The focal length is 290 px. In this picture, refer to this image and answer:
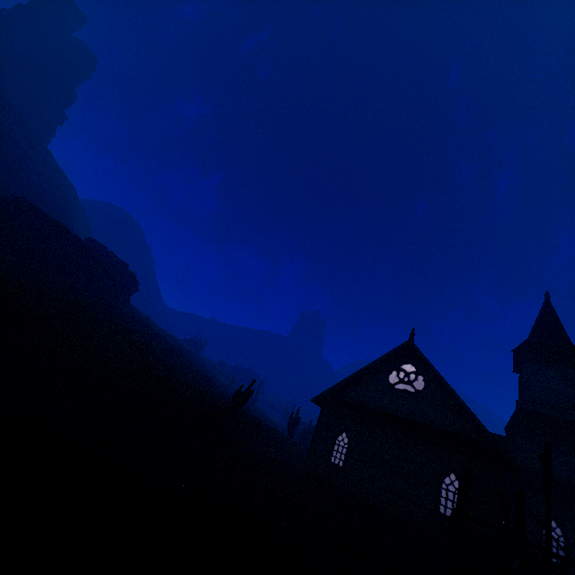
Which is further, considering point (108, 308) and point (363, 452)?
point (108, 308)

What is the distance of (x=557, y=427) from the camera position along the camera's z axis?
693 inches

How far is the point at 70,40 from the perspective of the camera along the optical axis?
59.9m

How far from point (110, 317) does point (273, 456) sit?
1860 cm

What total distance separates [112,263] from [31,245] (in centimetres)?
1528

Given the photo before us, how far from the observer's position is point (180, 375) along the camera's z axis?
26953 mm

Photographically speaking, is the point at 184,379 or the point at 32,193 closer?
the point at 184,379

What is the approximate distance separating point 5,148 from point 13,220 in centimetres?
2703

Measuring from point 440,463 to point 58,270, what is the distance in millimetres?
32791

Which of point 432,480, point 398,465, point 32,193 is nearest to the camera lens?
point 432,480

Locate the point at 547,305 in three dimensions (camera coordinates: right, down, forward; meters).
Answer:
(20.74, 1.47, 22.92)

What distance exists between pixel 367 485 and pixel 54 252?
3243 cm

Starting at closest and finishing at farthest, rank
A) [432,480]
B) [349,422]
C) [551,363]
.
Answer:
1. [432,480]
2. [349,422]
3. [551,363]

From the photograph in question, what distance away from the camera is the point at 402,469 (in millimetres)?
15414

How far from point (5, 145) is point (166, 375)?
1922 inches

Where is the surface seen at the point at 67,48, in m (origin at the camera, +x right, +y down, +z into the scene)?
(-45.20, -49.27, 59.16)

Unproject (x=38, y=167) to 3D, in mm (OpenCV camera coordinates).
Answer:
(-42113, -20260, 48562)

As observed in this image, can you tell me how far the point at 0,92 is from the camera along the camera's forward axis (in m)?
44.9

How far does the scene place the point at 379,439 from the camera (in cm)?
1681

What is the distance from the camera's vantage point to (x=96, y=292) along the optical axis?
30.4 m

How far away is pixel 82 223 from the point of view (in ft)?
209

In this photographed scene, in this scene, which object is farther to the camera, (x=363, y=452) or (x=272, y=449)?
(x=272, y=449)

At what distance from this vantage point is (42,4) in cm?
5559
